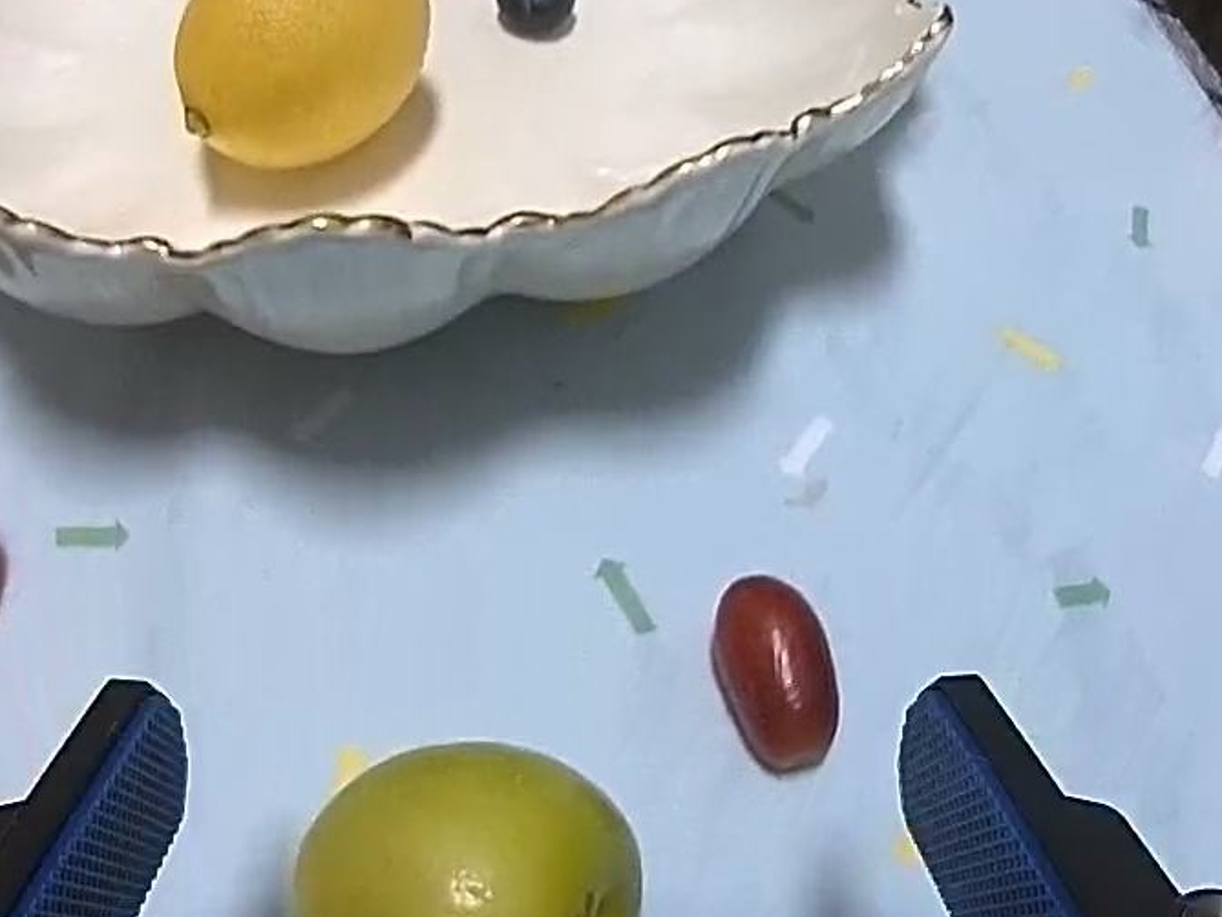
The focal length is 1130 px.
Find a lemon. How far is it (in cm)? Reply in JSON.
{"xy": [302, 39], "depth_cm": 21.9}
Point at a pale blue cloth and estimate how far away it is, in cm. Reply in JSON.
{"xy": [344, 483], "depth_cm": 21.2}
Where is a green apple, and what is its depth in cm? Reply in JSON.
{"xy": [466, 906], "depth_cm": 12.6}
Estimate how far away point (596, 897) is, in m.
0.13
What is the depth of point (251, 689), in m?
0.18
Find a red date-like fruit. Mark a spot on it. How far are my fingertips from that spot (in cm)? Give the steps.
Where the fingertips would meet: at (550, 700), depth ~ 12.9 cm
Red date-like fruit: at (777, 669), depth ~ 17.6 cm
Forward = object depth - fingertip depth = 17.6 - 12.9 = 4.7 cm
Right of the fingertips ~ 3.7 cm
Down from the fingertips ~ 0.9 cm
Straight-line distance = sqrt(forward**2 + right**2 + down**2) = sqrt(4.7**2 + 3.7**2 + 0.9**2) = 6.0 cm
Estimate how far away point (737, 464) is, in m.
0.22
